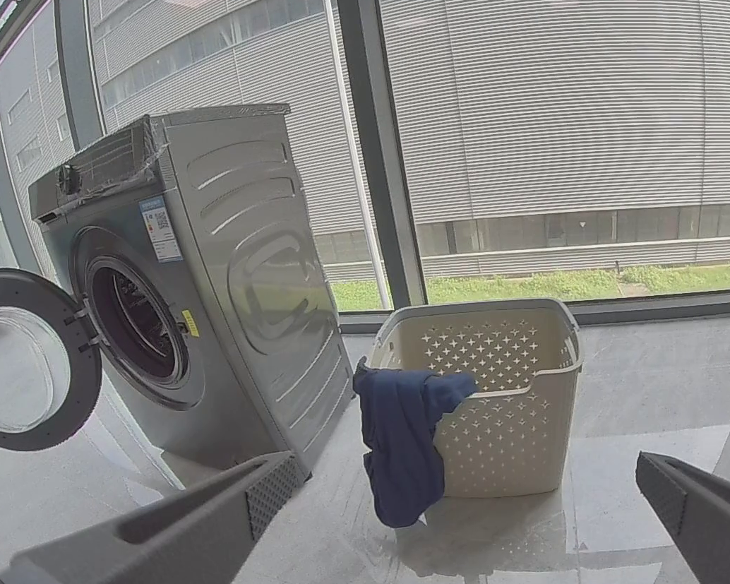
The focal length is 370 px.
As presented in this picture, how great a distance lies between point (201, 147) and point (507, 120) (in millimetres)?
849

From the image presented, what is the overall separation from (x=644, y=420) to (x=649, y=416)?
20 millimetres

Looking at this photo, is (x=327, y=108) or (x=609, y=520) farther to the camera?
(x=327, y=108)

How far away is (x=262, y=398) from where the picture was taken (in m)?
0.750

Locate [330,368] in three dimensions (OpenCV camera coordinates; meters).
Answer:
(-0.095, 0.204, 0.998)

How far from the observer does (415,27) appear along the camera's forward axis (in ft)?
3.108

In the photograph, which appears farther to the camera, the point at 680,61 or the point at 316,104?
the point at 316,104

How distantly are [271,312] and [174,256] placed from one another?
0.243 m

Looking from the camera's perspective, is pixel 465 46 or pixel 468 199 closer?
pixel 465 46

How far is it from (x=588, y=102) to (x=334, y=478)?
4.114 feet

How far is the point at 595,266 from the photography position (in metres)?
1.090

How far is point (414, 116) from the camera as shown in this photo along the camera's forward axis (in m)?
1.084

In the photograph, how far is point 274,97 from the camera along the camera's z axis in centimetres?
120.9

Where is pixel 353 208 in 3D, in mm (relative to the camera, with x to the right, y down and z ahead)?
(-46, -293, 1293)

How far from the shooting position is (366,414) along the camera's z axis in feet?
2.005

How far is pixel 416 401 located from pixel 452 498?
0.334 metres

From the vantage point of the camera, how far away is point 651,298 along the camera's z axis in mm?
1058

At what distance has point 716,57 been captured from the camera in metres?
0.625

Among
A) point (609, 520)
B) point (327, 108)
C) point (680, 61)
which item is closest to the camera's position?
point (609, 520)

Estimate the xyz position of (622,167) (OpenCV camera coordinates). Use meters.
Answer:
(0.780, -0.389, 0.908)

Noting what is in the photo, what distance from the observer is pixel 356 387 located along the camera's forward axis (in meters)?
0.625

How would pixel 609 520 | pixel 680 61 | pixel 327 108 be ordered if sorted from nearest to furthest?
pixel 609 520 < pixel 680 61 < pixel 327 108

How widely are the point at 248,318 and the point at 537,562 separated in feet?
2.337
